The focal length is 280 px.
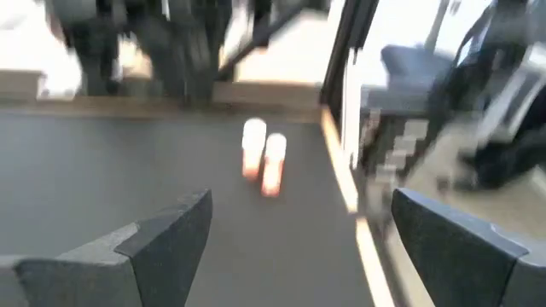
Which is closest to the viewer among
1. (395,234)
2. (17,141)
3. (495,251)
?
(495,251)

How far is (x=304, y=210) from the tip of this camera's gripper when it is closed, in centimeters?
22.4

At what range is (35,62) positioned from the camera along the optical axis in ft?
1.439

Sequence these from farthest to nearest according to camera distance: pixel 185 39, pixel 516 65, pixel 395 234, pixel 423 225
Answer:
pixel 516 65 > pixel 395 234 > pixel 185 39 > pixel 423 225

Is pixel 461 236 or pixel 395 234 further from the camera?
pixel 395 234

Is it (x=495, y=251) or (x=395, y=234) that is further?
(x=395, y=234)

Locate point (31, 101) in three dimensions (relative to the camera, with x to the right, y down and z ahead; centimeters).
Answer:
(-35.3, -7.9, 39.7)

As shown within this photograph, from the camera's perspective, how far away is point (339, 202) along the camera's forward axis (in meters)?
0.340

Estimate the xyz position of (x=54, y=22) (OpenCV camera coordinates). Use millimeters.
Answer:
(-269, -163, 333)

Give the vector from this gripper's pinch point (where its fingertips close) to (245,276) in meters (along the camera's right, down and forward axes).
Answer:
(-0.040, 0.099, 0.161)

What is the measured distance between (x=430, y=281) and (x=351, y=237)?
0.235 m

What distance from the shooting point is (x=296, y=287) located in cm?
26.8

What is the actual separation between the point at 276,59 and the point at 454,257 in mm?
475

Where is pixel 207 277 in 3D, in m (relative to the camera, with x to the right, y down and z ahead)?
(-0.065, 0.117, 0.266)

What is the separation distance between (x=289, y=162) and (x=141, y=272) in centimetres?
31.6

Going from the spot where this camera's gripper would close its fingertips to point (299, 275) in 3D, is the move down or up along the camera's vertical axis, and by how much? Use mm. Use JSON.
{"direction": "down", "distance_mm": 101}

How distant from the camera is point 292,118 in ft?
1.428

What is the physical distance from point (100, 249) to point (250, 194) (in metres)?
0.274

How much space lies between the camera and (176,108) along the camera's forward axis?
1.384 feet

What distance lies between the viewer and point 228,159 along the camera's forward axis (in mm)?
368

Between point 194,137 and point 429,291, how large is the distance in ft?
1.143

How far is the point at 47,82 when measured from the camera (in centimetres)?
40.2

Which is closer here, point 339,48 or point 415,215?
point 415,215

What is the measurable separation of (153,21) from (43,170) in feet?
0.790

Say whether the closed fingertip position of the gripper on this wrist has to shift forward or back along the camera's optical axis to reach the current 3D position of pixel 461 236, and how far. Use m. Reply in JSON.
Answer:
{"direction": "back", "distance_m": 0.039}

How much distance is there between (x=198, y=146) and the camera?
37.7 cm

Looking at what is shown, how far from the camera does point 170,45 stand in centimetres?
22.0
